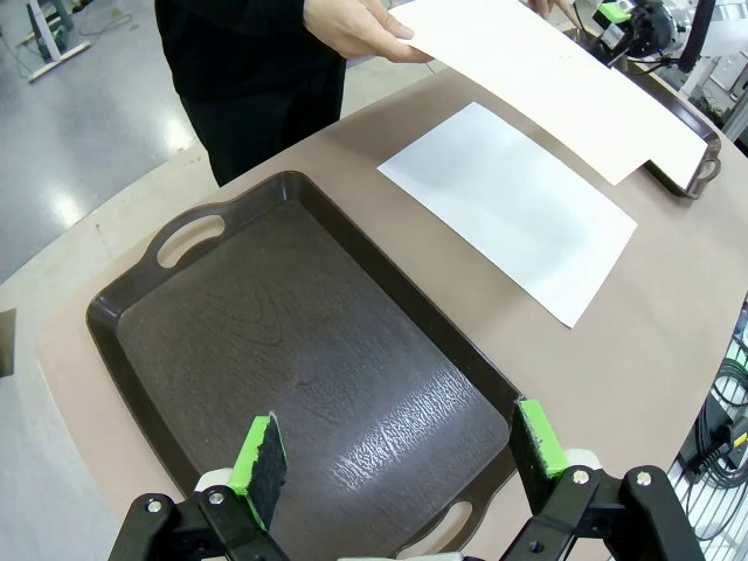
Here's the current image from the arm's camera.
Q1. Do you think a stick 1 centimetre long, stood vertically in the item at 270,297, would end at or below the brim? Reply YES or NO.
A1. YES

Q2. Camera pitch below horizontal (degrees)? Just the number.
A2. 63

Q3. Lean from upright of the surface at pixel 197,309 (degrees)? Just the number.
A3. 90

